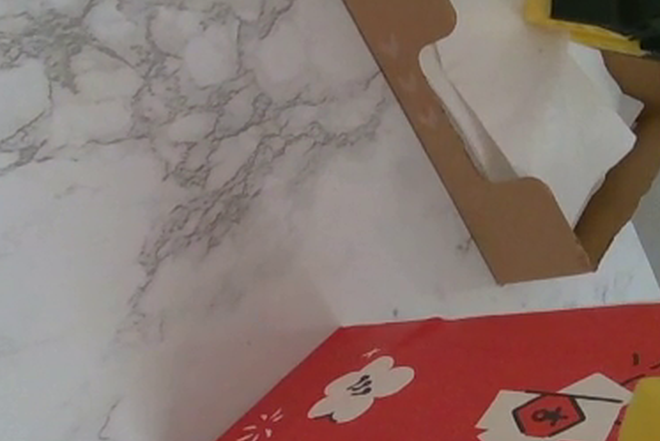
<question>The brown napkin box at (434, 108) on the left side of the tool?</question>
<answer>No.</answer>
<question>Moving forward 60 centimeters along where it's aimed, does the hand stay short of the brown napkin box at (434, 108)?</question>
<answer>No.</answer>
